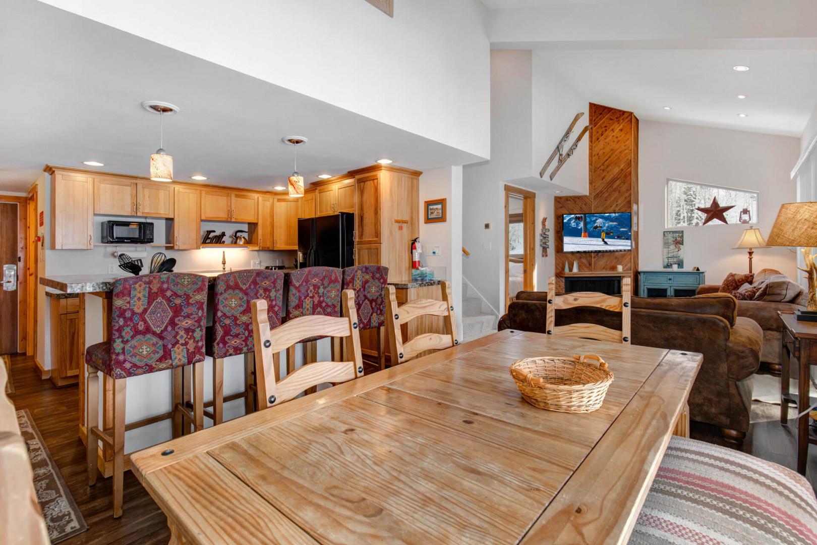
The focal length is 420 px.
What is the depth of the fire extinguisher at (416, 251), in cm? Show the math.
Edges: (416, 237), (416, 269)
True size: about 37.1 cm
Apparent size = 269 - 237 = 32 px
Distance = focal length * true size / apparent size = 420 * 37.1 / 32 = 486.9 cm
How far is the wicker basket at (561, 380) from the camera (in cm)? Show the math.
Edges: (513, 381), (613, 378)
True size: about 24.8 cm
Apparent size = sqrt((613 - 513)^2 + (381 - 378)^2) = 100 px
Distance = focal length * true size / apparent size = 420 * 24.8 / 100 = 104.2 cm
